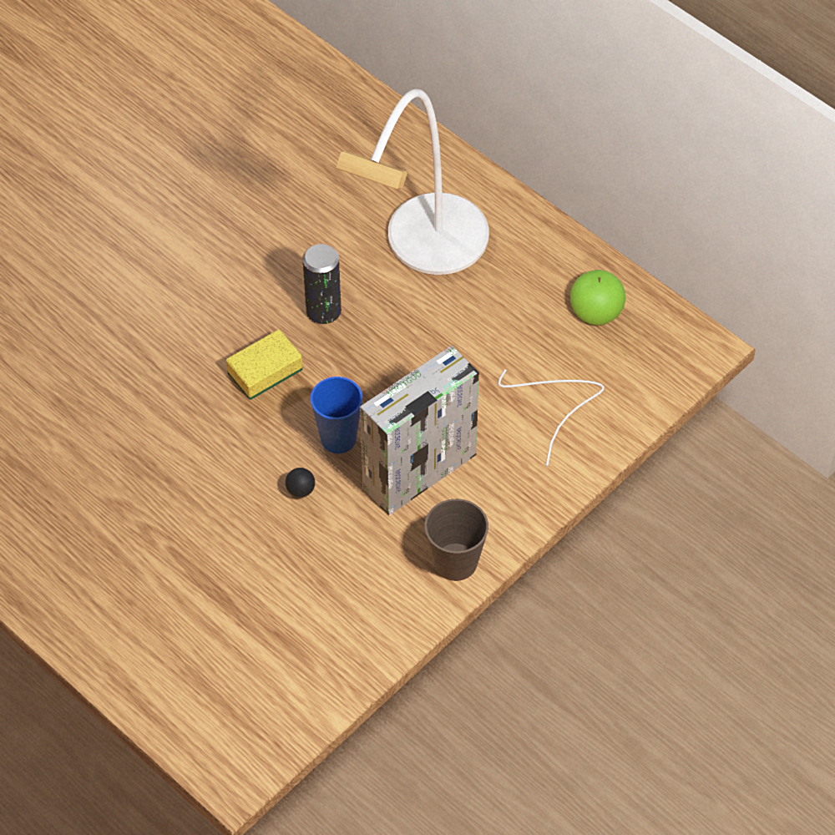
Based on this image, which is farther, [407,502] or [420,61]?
[420,61]

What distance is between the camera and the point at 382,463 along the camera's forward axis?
3.26m

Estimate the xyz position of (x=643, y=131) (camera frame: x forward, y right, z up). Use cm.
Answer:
(396.5, 37.7, 47.7)

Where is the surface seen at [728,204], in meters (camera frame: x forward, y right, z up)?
(3.919, 0.513, 0.352)

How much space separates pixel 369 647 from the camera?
3238 millimetres

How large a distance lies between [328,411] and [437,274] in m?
0.32

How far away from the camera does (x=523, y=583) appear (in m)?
4.11

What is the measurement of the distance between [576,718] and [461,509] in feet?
2.65

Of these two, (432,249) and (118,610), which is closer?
(118,610)

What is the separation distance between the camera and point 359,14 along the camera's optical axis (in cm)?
439.2

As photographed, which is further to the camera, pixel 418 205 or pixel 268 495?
pixel 418 205

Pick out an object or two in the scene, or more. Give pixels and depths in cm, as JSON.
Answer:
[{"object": "cup", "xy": [336, 412], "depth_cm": 342.1}, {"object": "ball", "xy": [300, 482], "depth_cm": 334.2}]

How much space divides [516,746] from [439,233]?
2.920 feet

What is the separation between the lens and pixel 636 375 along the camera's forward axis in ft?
11.46

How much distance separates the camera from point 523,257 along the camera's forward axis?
3.62 metres

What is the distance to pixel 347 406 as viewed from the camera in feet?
11.17

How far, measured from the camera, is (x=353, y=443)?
3.42 m

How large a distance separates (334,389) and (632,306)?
0.49 metres
